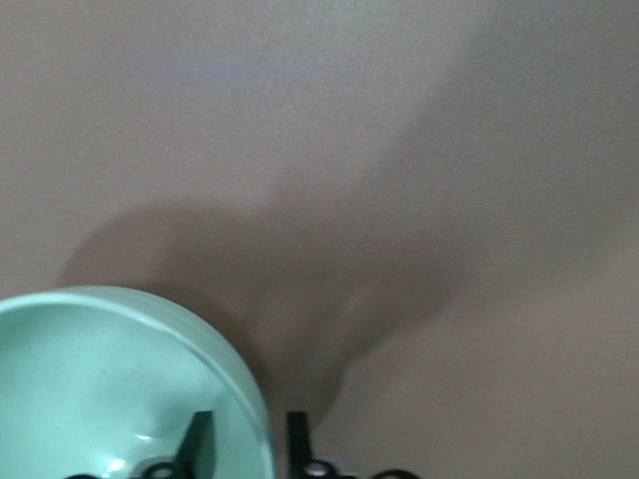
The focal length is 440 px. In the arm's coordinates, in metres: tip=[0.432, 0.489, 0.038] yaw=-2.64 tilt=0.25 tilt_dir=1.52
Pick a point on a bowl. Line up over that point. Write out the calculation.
Bowl: at (84, 396)
Spot straight below the gripper: (265, 378)
Offset right in the picture ≈ -0.076 m
Offset up in the picture ≈ -0.001 m
Picture right, in the arm's axes = (cos(yaw), sin(yaw)) = (cos(-2.64), sin(-2.64)) = (-0.877, -0.481)
Picture up, in the arm's axes = (-sin(yaw), cos(yaw)) = (0.481, -0.877)
Move = offset right * picture right + offset up * picture up = -0.076 * (-0.877, -0.481) + (-0.001) * (0.481, -0.877) = (0.066, 0.037) m
Target = tip + move = (0.432, 0.489) + (0.066, 0.037) = (0.498, 0.526) m
Length of the move = sqrt(0.066^2 + 0.037^2) = 0.076 m
Lined up to begin with (within 0.02 m)? 0.076 >= 0.02, so no
